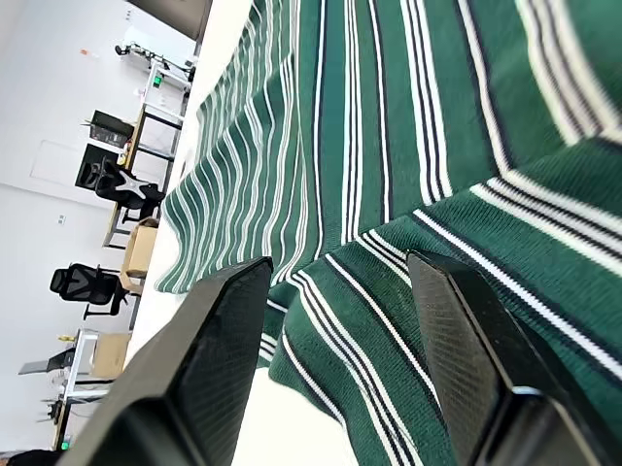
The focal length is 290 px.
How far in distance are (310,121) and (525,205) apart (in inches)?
5.77

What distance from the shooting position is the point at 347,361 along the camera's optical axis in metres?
0.12

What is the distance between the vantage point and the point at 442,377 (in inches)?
2.94

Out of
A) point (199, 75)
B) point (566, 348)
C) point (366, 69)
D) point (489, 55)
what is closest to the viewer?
point (566, 348)

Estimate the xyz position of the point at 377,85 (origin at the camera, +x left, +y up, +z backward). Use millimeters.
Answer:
(-29, 85, -153)

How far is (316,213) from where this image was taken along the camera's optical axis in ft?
0.55

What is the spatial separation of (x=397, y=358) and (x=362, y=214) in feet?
0.21

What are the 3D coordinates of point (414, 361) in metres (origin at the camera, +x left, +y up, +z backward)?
(-0.033, -0.040, -0.103)

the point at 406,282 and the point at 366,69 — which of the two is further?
the point at 366,69

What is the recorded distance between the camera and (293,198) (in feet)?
0.66

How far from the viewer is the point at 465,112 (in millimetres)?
109

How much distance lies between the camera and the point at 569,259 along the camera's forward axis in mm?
77

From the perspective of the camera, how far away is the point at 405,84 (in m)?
0.14

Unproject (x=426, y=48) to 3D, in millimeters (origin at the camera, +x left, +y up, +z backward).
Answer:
(-47, 90, -131)

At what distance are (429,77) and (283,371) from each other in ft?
0.50

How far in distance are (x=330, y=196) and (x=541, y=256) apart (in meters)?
0.10

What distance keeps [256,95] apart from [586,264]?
29.9cm

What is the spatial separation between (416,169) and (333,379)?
95 millimetres

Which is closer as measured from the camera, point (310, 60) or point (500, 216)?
point (500, 216)

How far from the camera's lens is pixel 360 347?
11.9 cm

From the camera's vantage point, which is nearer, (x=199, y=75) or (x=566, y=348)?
(x=566, y=348)

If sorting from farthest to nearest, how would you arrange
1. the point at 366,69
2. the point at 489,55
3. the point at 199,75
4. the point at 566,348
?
the point at 199,75
the point at 366,69
the point at 489,55
the point at 566,348

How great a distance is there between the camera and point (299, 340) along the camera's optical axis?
0.14 meters
